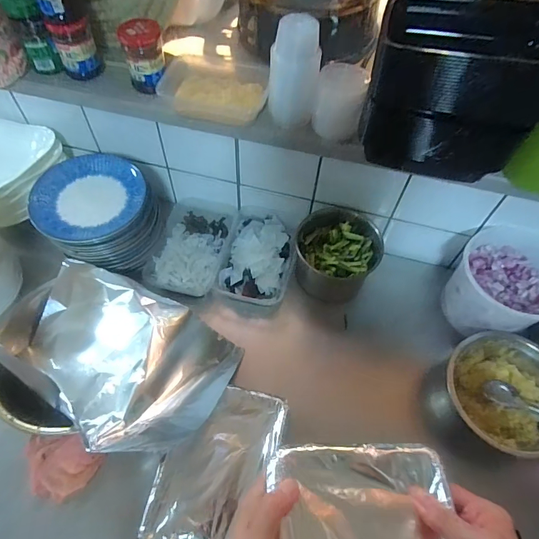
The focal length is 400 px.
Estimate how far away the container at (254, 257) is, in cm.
80.0
